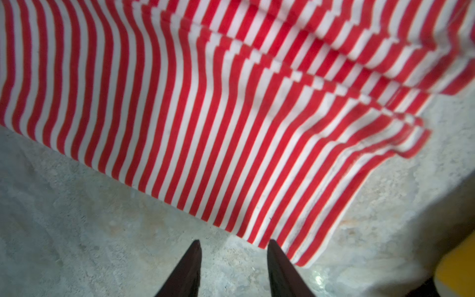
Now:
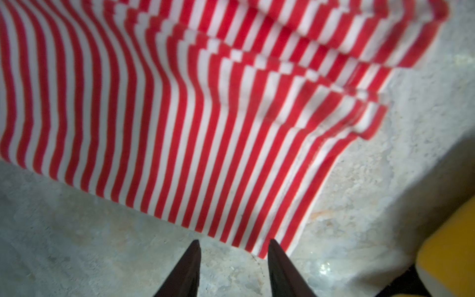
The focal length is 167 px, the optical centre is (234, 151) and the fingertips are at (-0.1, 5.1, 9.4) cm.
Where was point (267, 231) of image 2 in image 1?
[295, 236]
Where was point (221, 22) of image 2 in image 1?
[273, 41]
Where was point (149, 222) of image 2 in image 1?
[180, 217]
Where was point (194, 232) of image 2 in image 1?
[222, 230]
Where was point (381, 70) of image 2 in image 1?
[420, 94]
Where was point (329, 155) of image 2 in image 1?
[362, 169]
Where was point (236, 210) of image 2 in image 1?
[265, 213]
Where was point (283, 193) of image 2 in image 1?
[314, 200]
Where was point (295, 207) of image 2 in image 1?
[325, 214]
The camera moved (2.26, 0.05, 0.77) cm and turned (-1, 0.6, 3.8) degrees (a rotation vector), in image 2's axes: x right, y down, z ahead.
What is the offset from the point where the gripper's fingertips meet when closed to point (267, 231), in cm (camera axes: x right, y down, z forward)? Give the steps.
In image 1: (295, 236)
Lens distortion: small
Without the rotation = (295, 236) rotated by (1, -0.6, -3.8) degrees = (298, 228)
Shift in x = 298 - 267 = 31 px
Pixels from centre = 298 - 234 = 64 px
Depth = (focal length * move right - pixels from centre * move ahead) / shift = (167 * 2.26 - 64 * 0.77) / 31 = (377.42 - 49.28) / 31 = 328.14 / 31 = 10.6 cm
Right of the camera: about 2.1 cm
Down from the camera: about 4.8 cm
From the fingertips = (right, down, depth) - fingertips = (2.1, 4.8, 10.6) - (-0.1, 5.1, 9.4) = (2.2, -0.3, 1.2) cm
Between the fingers? maybe
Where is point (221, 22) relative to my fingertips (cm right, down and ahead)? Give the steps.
In image 1: (273, 41)
Lens distortion: small
Without the rotation = (273, 41) rotated by (1, -0.6, -3.8) degrees = (264, 35)
Shift in x = 264 - 221 = 43 px
Pixels from centre = 264 - 234 = 30 px
Depth = (focal length * move right - pixels from centre * move ahead) / shift = (167 * 2.26 - 30 * 0.77) / 43 = (377.42 - 23.1) / 43 = 354.32 / 43 = 8.2 cm
Right of the camera: about -0.7 cm
Down from the camera: about -6.0 cm
From the fingertips = (right, down, depth) - fingertips = (-0.7, -6.0, 8.2) - (-0.1, 5.1, 9.4) = (-0.6, -11.1, -1.2) cm
Between the fingers? no
